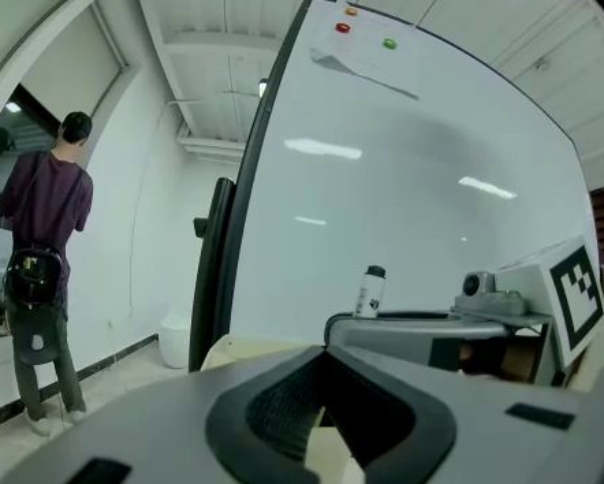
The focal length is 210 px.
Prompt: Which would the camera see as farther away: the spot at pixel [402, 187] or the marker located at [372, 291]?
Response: I'd go with the spot at pixel [402, 187].

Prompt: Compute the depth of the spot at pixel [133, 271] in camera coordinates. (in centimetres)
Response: I'd say 219.5 centimetres.

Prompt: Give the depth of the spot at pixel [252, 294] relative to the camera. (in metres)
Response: The camera is 0.225 metres from the spot at pixel [252, 294].

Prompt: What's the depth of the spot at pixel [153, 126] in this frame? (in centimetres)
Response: Maybe 206.0 centimetres.

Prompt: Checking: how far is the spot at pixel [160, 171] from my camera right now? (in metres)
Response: Approximately 2.478 metres.

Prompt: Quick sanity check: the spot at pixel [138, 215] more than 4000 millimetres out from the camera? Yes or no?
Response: no

